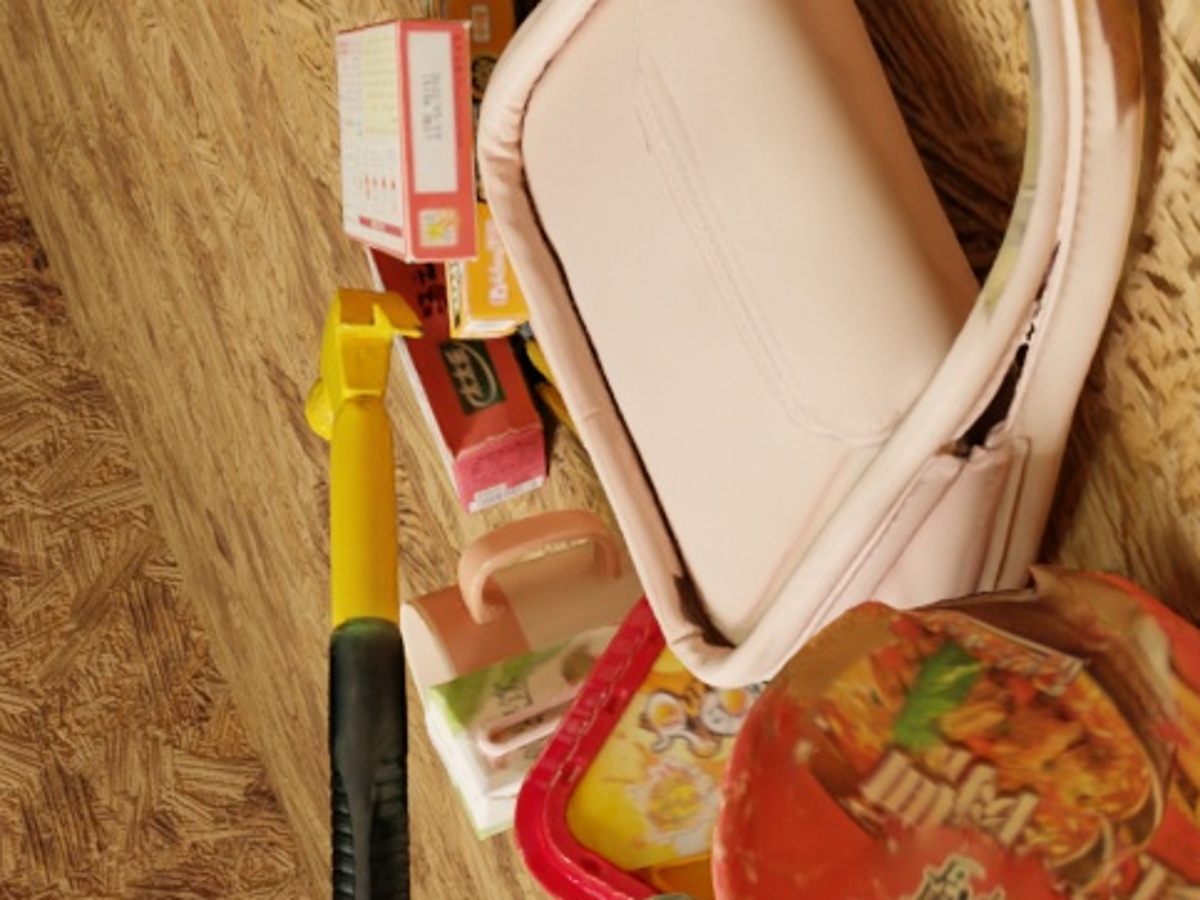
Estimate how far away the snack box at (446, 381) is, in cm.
99.5
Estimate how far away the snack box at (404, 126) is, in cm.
80.7
